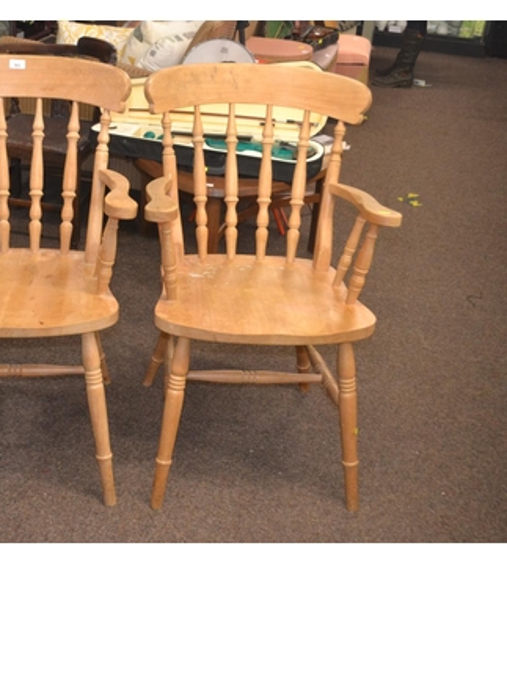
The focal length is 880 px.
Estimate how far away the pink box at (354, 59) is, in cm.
585.2
